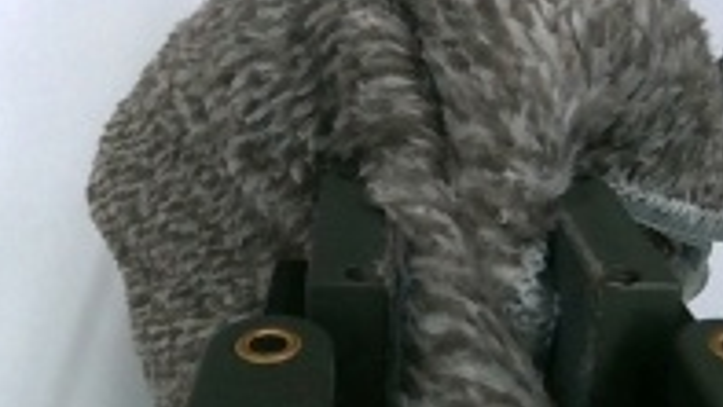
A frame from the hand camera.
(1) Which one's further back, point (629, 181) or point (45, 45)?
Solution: point (45, 45)
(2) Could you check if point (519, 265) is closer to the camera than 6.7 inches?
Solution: yes
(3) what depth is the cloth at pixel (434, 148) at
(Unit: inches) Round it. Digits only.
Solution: 3
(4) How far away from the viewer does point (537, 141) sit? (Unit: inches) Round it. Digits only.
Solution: 3
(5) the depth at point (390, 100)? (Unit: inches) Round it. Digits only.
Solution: 3
